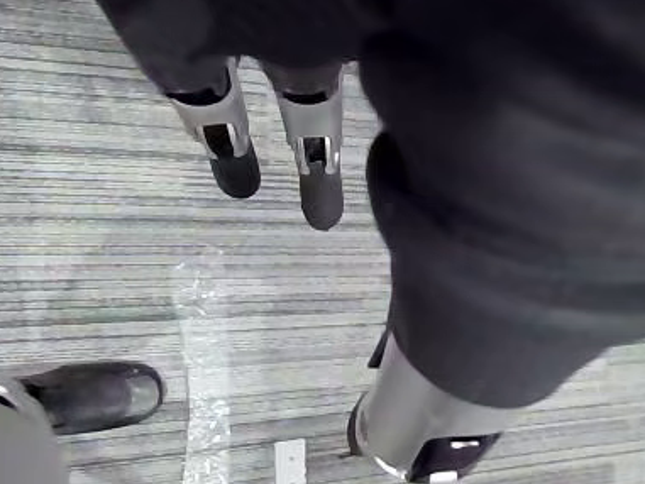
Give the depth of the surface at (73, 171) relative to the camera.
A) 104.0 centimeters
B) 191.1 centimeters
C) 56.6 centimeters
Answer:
C
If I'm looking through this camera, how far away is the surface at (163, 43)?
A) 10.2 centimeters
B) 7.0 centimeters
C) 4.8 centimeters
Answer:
A
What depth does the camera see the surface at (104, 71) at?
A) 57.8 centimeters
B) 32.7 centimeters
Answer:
A
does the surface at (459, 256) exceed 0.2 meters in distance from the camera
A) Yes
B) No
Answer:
B
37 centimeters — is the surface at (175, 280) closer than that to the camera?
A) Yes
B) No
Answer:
B
